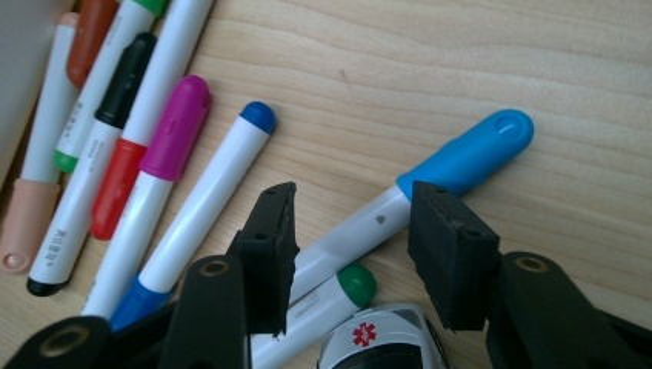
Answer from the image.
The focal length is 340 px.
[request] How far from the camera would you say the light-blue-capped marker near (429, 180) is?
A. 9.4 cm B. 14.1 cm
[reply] A.
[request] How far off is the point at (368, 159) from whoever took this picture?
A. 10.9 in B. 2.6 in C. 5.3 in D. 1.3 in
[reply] C.
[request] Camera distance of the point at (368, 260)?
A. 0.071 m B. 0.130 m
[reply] B.
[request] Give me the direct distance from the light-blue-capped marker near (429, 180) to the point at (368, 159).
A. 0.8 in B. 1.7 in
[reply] B.
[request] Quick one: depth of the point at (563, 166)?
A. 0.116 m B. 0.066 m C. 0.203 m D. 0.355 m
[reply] A.
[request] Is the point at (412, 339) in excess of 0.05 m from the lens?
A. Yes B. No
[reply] A.
